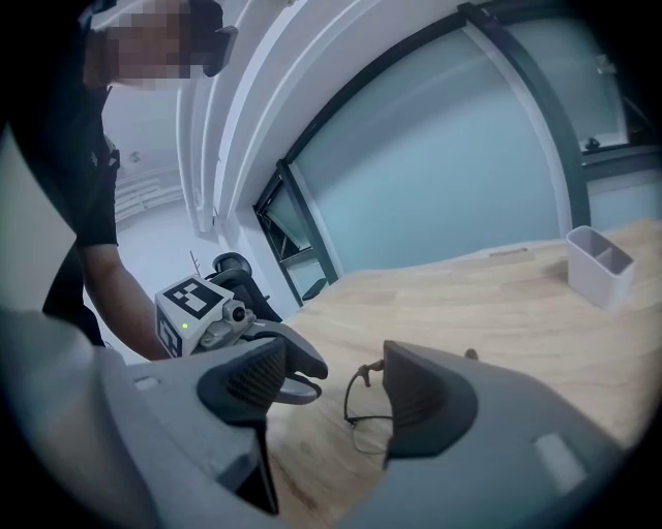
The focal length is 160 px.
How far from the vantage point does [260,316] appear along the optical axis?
65.1 centimetres

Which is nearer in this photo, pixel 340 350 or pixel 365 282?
pixel 340 350

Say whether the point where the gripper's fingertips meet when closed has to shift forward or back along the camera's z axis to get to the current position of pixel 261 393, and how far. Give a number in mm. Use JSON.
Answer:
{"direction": "back", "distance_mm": 45}

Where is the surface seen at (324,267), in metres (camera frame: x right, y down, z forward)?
(-0.070, 0.031, 1.422)

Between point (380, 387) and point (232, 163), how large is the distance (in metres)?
1.88

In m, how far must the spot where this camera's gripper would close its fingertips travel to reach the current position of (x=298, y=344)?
0.09

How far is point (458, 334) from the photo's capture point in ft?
0.68

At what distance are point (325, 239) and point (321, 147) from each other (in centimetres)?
77.4

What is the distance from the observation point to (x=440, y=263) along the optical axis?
0.48 metres

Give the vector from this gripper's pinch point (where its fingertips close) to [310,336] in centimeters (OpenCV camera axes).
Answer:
(-5.2, 15.0, 30.4)

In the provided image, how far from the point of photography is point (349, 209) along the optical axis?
3.719ft

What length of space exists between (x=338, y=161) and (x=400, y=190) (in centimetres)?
50.1

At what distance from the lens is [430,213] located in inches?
30.62

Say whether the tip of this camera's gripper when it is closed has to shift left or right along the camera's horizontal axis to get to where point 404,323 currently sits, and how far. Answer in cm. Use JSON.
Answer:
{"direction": "right", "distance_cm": 16.3}

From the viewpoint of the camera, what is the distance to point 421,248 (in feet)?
2.95

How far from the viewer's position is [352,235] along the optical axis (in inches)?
48.07

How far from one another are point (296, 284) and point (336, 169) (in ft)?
5.21

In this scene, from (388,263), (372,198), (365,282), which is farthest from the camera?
(388,263)

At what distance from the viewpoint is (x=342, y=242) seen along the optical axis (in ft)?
4.32

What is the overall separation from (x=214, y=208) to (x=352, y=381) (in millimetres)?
2769

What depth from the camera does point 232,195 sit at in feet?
5.72

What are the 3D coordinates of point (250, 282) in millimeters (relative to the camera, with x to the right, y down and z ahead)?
(-338, 79, 606)

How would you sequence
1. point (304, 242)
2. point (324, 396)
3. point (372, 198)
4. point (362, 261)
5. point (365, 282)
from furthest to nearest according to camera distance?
point (304, 242) > point (362, 261) > point (372, 198) > point (365, 282) > point (324, 396)

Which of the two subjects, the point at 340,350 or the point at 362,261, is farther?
the point at 362,261

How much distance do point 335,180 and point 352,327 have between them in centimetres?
106.8

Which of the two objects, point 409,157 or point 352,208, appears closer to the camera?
point 409,157

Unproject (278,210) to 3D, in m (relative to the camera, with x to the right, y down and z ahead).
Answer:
(-0.661, -0.666, 1.831)
